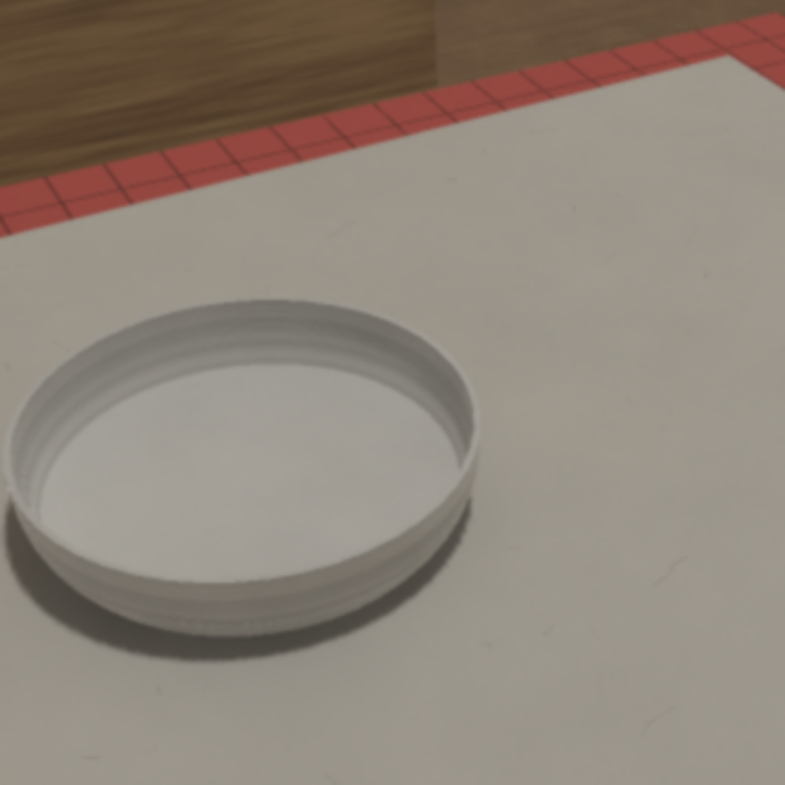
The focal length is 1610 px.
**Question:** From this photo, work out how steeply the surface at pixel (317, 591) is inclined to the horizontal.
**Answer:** about 84°

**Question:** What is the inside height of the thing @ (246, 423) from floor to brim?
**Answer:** about 18mm

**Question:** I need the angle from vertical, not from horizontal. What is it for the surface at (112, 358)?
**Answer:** about 6°

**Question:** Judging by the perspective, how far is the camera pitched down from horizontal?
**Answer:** about 36°

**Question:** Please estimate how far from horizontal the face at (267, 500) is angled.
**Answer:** about 0°

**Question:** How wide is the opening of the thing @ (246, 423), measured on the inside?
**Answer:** about 104mm

